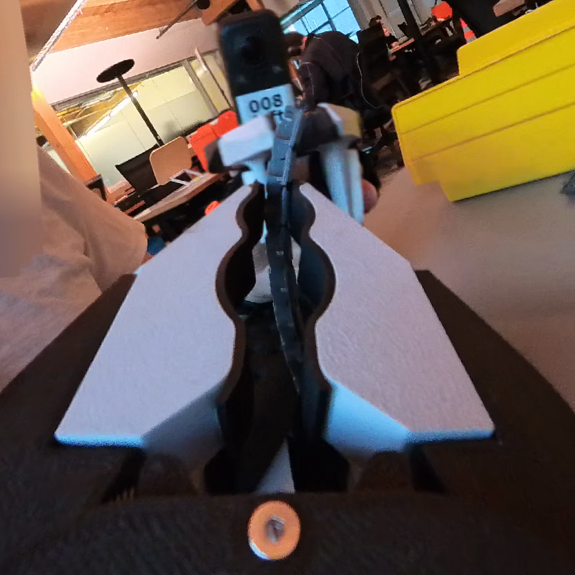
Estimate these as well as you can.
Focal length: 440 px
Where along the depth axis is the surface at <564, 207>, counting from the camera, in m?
It's 0.289 m away.

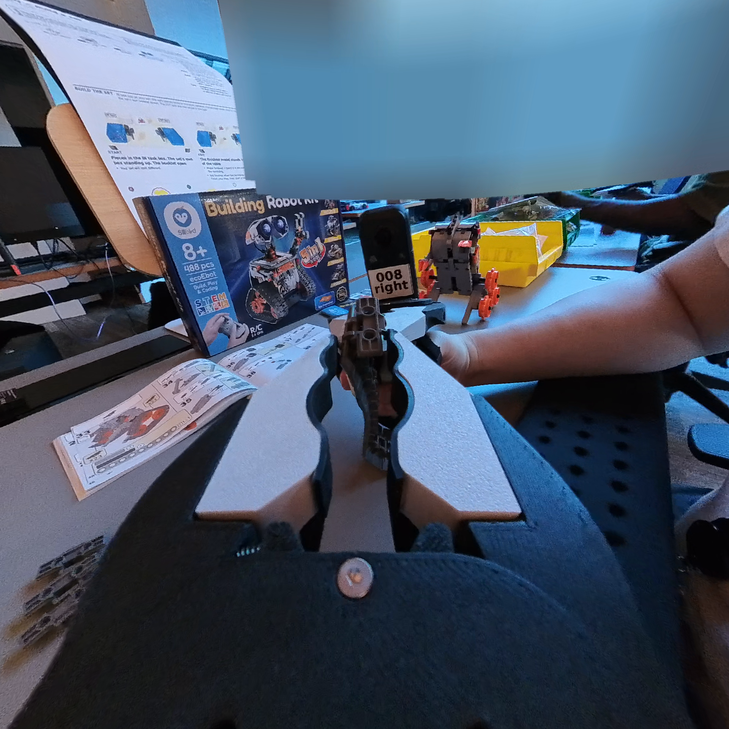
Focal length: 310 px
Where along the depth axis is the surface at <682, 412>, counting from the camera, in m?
It's 1.220 m away.

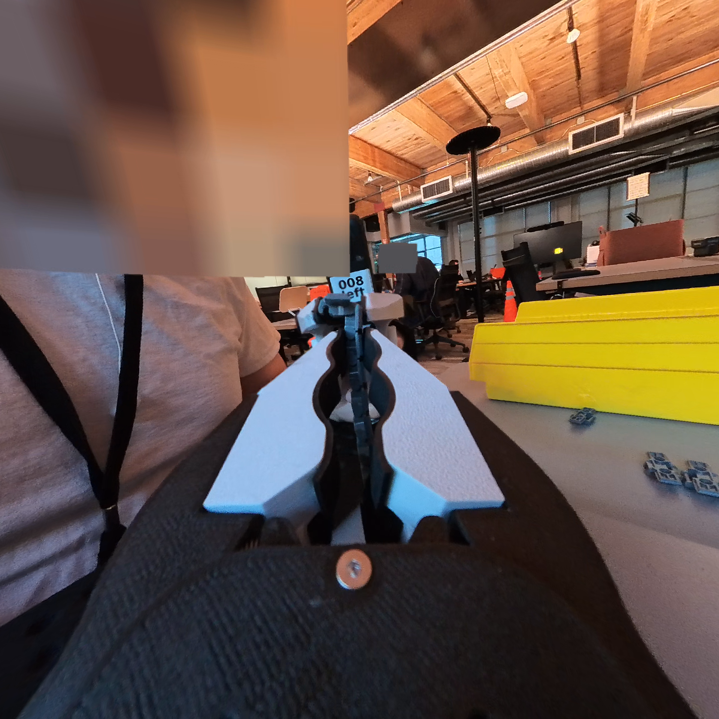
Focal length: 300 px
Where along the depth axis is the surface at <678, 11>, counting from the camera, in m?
It's 3.311 m away.

